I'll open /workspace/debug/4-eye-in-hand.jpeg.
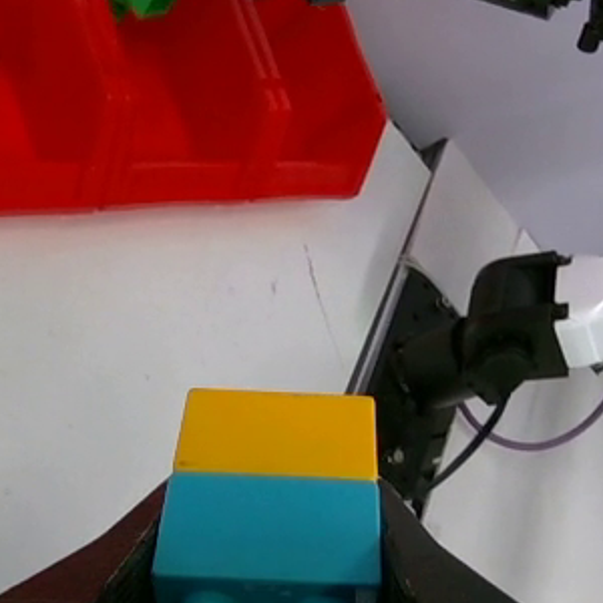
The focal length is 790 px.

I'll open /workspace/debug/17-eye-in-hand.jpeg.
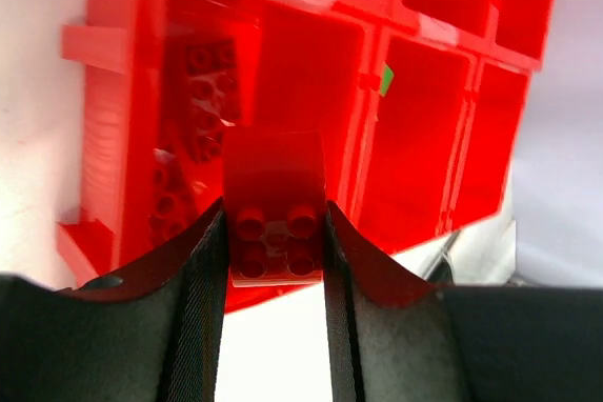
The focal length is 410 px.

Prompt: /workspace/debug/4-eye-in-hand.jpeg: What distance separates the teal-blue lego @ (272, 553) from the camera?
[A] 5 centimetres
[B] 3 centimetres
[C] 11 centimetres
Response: C

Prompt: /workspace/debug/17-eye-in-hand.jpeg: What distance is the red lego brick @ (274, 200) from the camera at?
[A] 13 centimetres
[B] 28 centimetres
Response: A

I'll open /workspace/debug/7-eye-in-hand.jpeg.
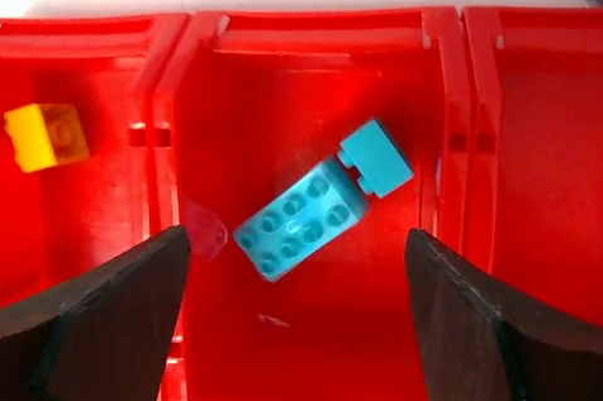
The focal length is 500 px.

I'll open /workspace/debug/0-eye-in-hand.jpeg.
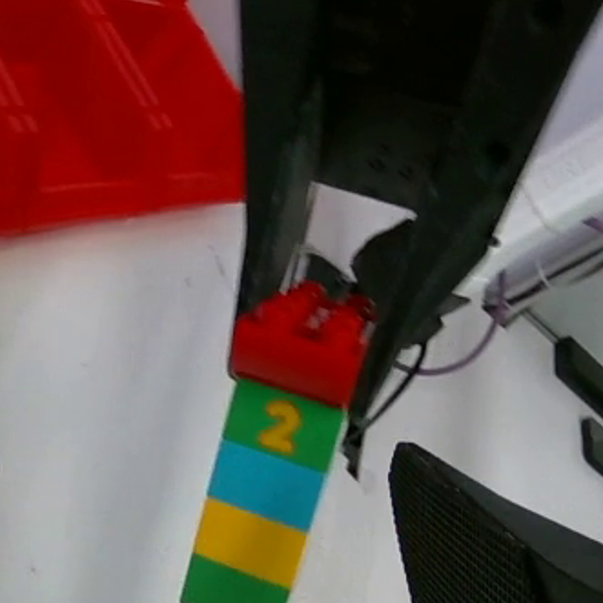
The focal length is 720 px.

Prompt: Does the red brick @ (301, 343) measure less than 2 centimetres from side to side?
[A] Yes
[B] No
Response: B

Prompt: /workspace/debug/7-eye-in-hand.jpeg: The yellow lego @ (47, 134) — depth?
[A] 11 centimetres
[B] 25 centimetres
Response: B

